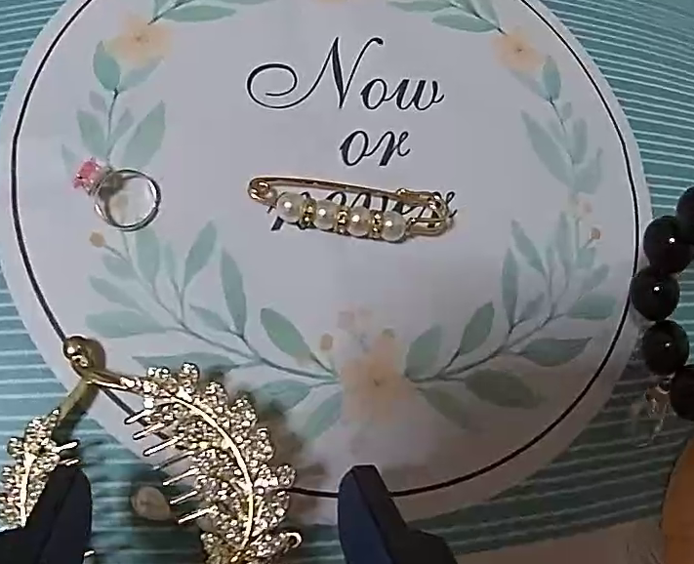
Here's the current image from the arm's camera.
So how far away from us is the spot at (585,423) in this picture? 160mm.
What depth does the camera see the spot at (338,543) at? 138mm.
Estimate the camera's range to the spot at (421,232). 165mm.
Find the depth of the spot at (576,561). 149mm.
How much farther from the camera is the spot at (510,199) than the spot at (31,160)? 26mm.
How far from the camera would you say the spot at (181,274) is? 148mm.
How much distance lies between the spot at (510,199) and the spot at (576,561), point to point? 105mm.
